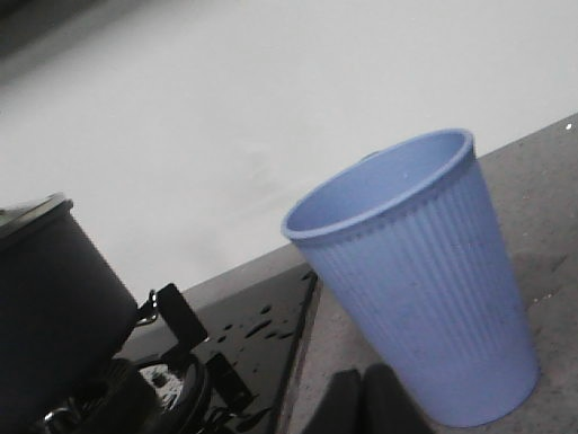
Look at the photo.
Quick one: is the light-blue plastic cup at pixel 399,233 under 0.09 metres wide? yes
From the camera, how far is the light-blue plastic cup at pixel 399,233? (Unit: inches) I'd estimate 7.4 inches.
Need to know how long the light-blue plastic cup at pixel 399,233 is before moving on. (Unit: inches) Around 5.0 inches, longest side.
